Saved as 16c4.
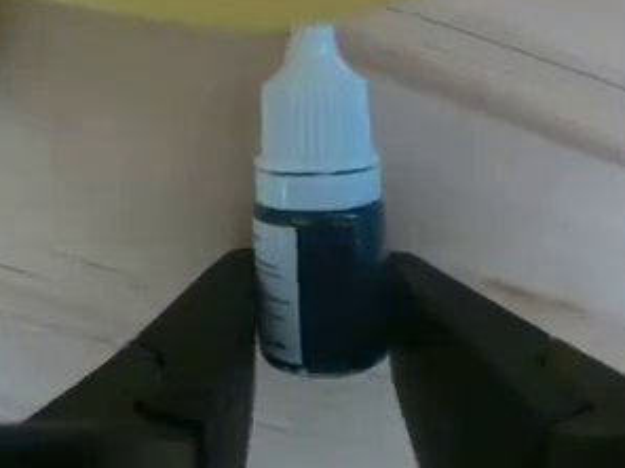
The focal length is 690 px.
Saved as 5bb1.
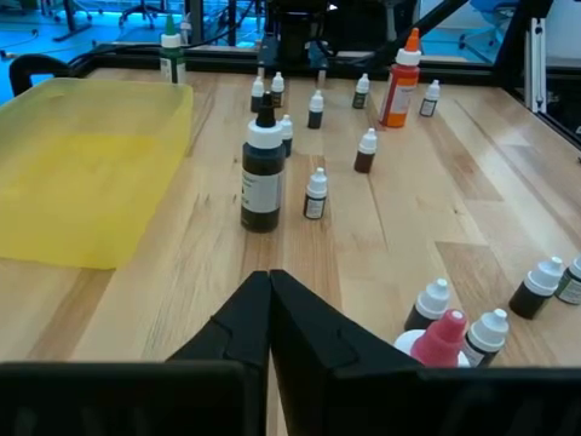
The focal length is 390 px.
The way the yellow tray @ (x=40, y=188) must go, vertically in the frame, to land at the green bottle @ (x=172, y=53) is up.
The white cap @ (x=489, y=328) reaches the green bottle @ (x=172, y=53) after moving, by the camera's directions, 23 cm to the left, 29 cm up and 32 cm forward.
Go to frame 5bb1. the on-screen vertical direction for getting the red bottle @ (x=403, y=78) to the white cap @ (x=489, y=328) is down
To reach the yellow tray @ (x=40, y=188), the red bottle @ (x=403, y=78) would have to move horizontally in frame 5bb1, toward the left.
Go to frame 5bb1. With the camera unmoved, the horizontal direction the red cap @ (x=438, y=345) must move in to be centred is left.
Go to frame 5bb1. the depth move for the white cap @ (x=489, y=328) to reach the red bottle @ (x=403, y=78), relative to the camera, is farther
